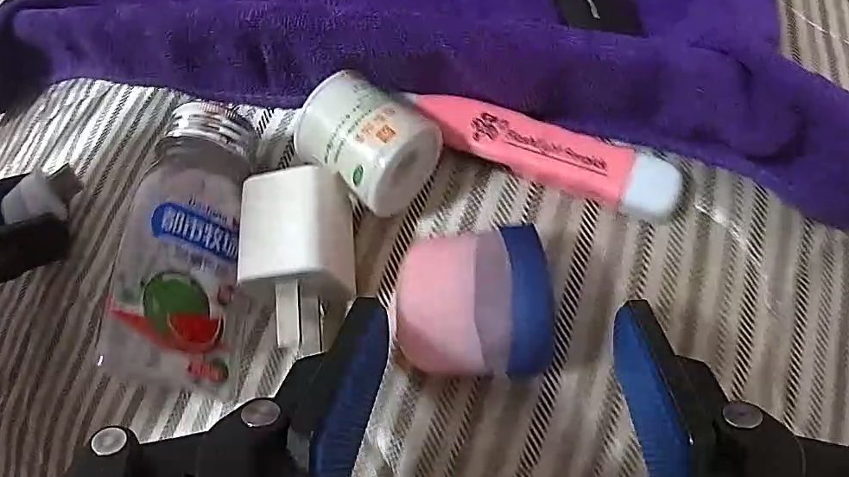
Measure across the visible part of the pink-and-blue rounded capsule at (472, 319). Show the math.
Physical size ≈ 3.3 cm
Opposite edges: (465, 234), (478, 376)
Size in the image = √((478 − 465)² + (376 − 234)²) = 143 px
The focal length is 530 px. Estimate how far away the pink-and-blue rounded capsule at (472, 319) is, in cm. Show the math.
Distance = focal length × physical size / size in the image = 530 × 3.3 / 143 = 12.2 cm
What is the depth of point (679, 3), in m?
0.174
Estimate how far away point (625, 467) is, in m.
0.110
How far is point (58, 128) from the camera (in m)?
0.177
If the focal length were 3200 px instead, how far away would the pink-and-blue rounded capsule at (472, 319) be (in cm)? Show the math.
Distance = focal length × physical size / size in the image = 3200 × 3.3 / 143 = 73.8 cm
